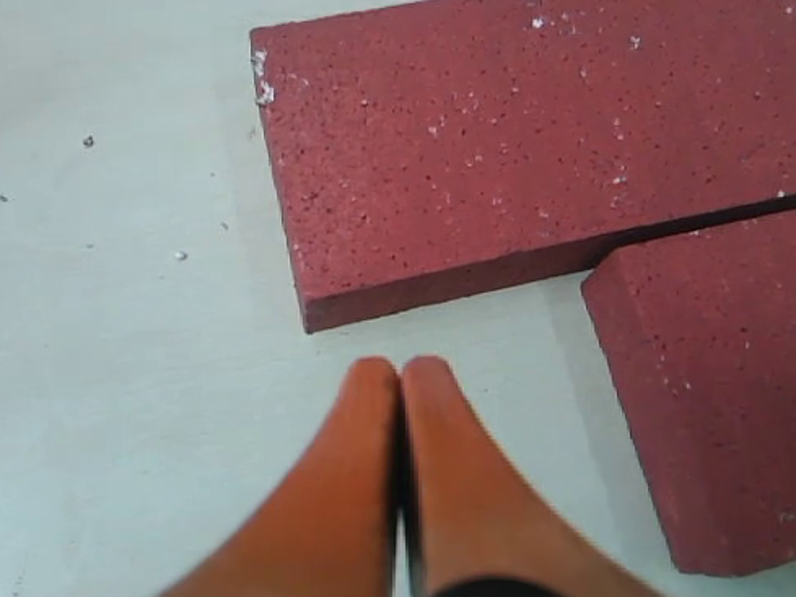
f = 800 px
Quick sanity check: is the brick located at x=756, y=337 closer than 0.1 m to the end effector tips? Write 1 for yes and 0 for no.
0

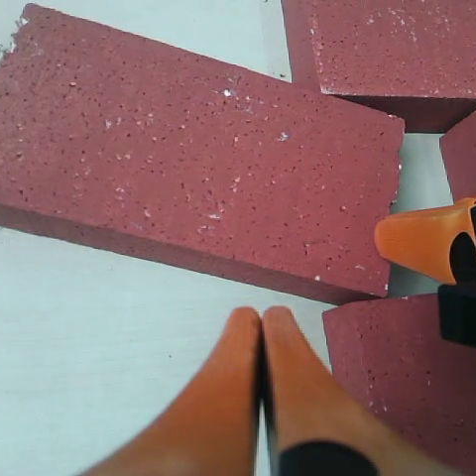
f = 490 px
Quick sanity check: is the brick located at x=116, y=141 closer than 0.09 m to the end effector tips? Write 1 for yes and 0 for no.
0

